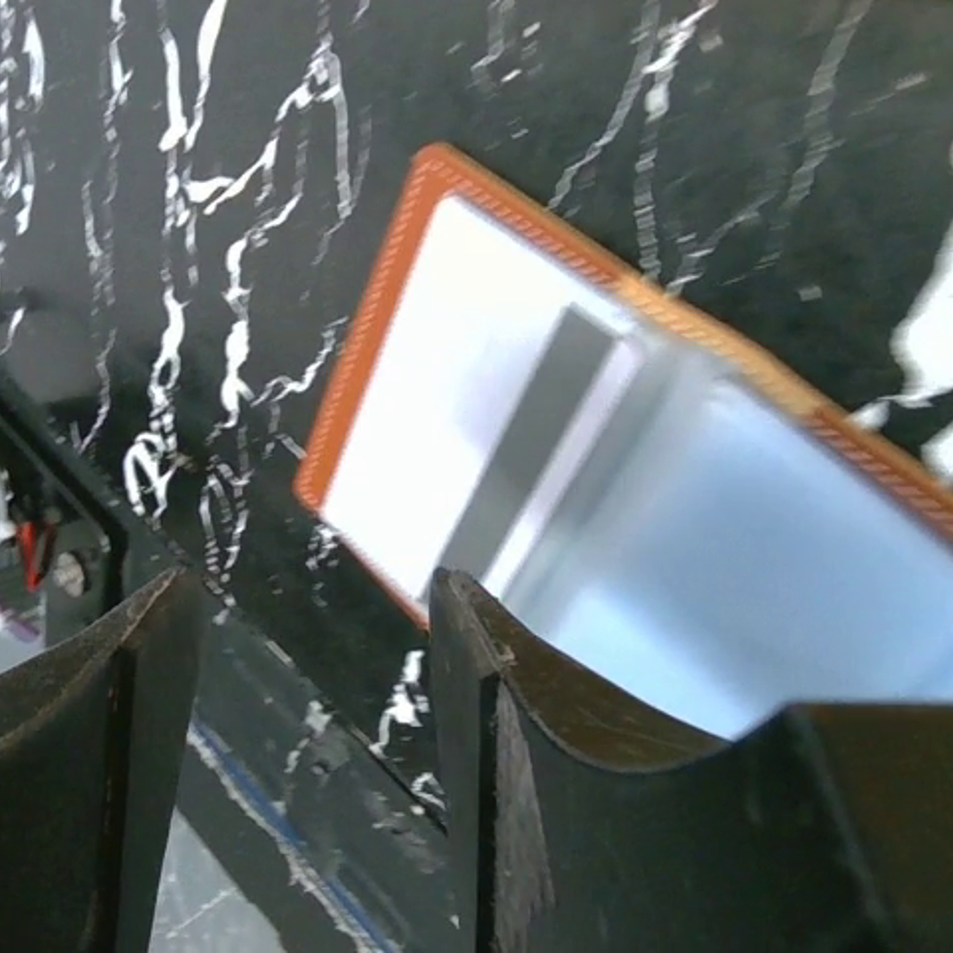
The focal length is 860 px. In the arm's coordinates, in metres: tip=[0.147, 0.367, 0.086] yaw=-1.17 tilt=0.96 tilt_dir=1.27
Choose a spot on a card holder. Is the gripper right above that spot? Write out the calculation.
Card holder: pixel (572, 447)
Where the gripper would land: (515, 508)
Gap right in the image ≈ 0.013 m
Gap up in the image ≈ 0.016 m
Image right, in the arm's axes = (cos(yaw), sin(yaw)) = (cos(-1.17), sin(-1.17)) = (0.390, -0.921)
Image up, in the arm's axes = (-sin(yaw), cos(yaw)) = (0.921, 0.390)
Move = gap right * image right + gap up * image up = 0.013 * (0.390, -0.921) + 0.016 * (0.921, 0.390) = (0.020, -0.006) m
New position = tip + move = (0.147, 0.367) + (0.020, -0.006) = (0.167, 0.361) m
Length of the move = sqrt(0.020^2 + (-0.006)^2) = 0.021 m
Lined up (within 0.02 m)? 0.021 >= 0.02, so no
